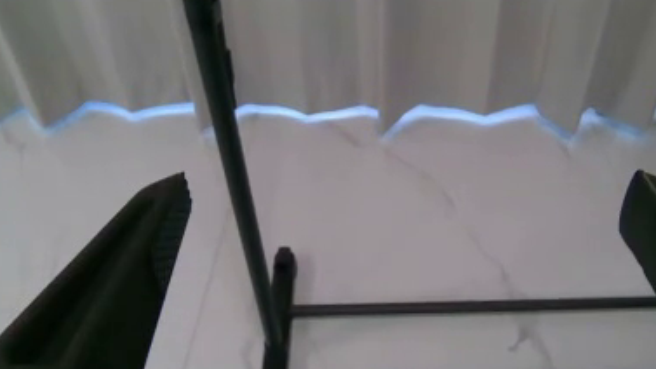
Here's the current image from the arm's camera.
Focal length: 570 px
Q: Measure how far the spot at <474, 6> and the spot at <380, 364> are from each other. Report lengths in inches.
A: 30.0 in
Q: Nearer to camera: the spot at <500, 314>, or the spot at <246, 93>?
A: the spot at <500, 314>
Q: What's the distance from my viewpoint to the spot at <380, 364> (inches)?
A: 33.6 in
